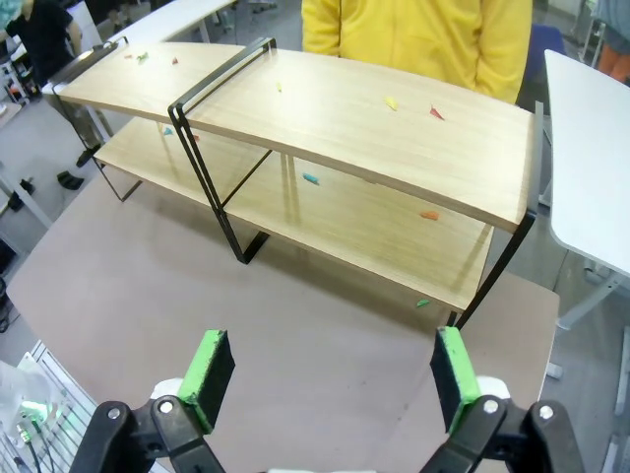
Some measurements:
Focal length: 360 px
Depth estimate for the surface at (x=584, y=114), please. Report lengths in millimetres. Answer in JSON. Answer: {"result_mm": 889}
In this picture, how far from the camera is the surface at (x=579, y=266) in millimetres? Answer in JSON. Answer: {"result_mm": 1316}
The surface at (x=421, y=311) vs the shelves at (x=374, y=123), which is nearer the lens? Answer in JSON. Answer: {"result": "shelves at (x=374, y=123)"}
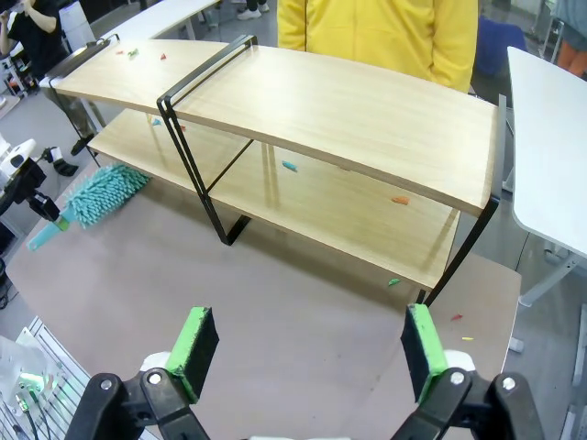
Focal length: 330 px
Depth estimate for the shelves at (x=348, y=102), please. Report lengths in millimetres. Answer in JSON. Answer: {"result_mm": 487}
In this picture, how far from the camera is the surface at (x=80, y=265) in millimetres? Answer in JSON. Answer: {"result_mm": 829}
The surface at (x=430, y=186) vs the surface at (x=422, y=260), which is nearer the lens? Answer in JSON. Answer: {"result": "surface at (x=430, y=186)"}
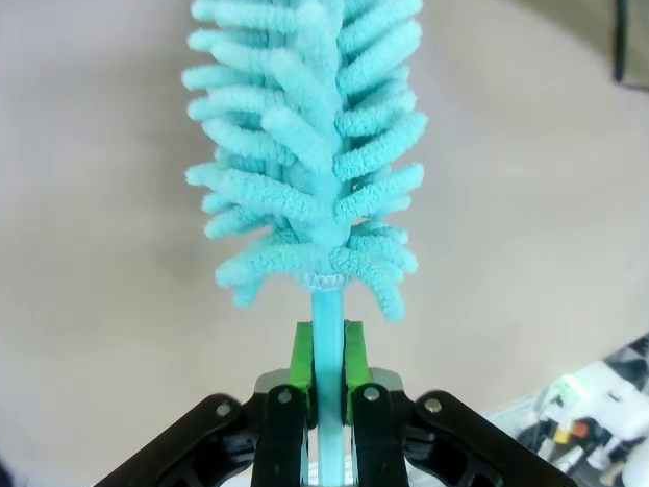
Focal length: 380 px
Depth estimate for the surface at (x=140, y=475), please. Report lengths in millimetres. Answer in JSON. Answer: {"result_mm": 71}
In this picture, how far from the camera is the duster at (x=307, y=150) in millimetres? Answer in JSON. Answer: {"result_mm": 98}
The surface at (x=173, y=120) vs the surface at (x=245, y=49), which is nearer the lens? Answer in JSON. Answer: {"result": "surface at (x=245, y=49)"}
